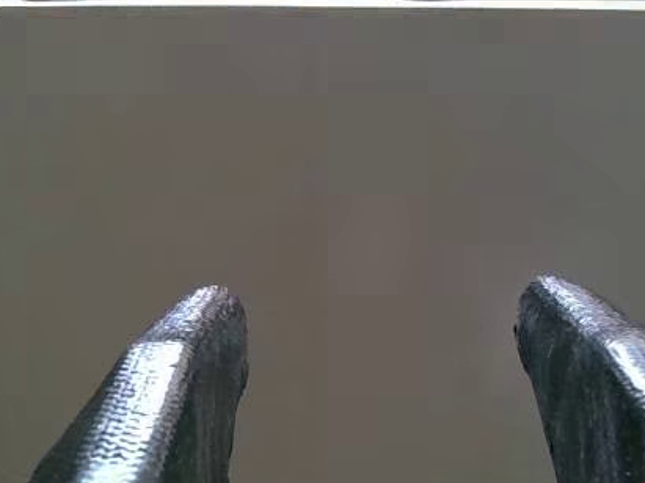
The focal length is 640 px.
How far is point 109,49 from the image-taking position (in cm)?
21.8

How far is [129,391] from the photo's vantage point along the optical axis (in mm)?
68

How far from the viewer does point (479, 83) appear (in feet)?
0.627

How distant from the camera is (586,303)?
0.086m

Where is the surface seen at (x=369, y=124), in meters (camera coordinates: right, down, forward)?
(0.015, -0.037, 0.204)

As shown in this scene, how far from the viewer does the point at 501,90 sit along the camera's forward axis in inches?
7.48

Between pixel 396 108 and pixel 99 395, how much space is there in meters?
0.152

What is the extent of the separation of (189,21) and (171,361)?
161 millimetres

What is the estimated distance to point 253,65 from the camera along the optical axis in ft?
0.679

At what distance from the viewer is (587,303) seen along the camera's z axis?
8.6 centimetres

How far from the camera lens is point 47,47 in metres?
0.223

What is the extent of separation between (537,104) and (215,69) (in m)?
0.103

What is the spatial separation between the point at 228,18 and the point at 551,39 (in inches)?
3.89

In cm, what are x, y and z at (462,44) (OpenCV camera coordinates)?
(4.1, -5.8, 18.9)

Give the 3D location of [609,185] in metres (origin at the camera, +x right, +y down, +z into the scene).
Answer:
(0.086, -0.017, 0.190)

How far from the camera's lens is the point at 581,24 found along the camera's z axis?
17.9 centimetres

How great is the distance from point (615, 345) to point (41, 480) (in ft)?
0.208
